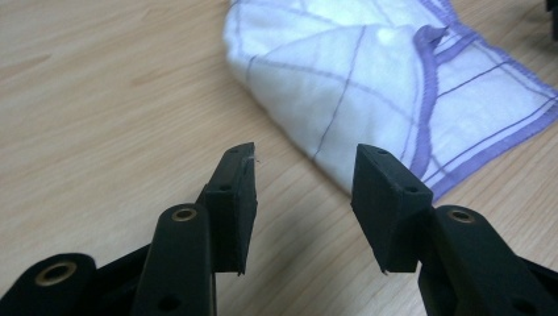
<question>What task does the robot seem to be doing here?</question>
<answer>It seems to be handling or folding a cloth, though the photo alone doesn't make the exact goal certain.</answer>
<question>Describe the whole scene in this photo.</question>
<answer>Two black gripper fingers reach in from the bottom of the view over a light wood-grain surface. Beyond them lies a white cloth with purple edging and thin dark lines, partly folded over itself.</answer>
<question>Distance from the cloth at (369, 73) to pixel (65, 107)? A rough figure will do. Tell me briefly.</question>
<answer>Best guess: 17 centimetres.</answer>
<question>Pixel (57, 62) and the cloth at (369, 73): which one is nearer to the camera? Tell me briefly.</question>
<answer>The cloth at (369, 73) is nearer the lens.</answer>
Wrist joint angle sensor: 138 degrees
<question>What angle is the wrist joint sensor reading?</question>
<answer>The wrist joint sensor reads 138 degrees.</answer>
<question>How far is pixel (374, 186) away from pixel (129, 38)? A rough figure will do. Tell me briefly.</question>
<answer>They're about 19 centimetres apart.</answer>
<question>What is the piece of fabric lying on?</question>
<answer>A light wood-grain surface</answer>
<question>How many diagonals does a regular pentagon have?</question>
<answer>A regular pentagon has five diagonals.</answer>
